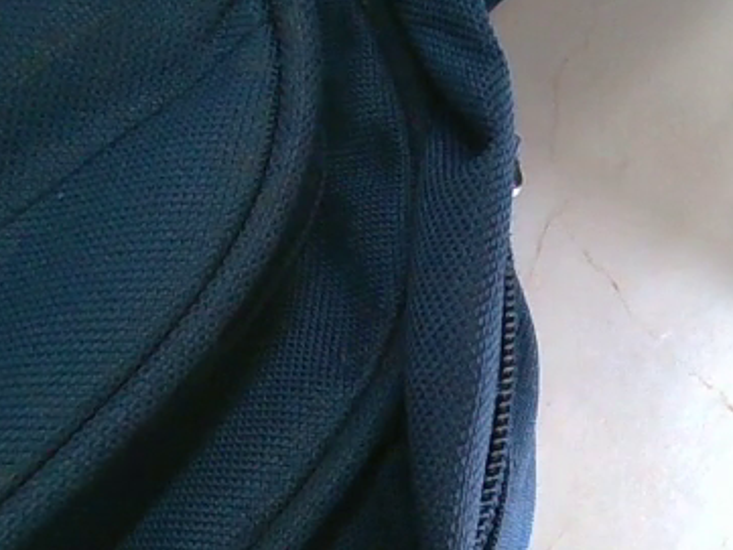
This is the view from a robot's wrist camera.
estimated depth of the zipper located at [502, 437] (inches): 3.7
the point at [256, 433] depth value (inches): 4.1
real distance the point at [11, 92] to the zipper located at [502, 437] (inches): 3.1
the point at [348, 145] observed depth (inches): 4.6
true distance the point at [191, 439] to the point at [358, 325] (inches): 1.0
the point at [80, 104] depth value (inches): 4.4
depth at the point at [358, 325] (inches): 4.3
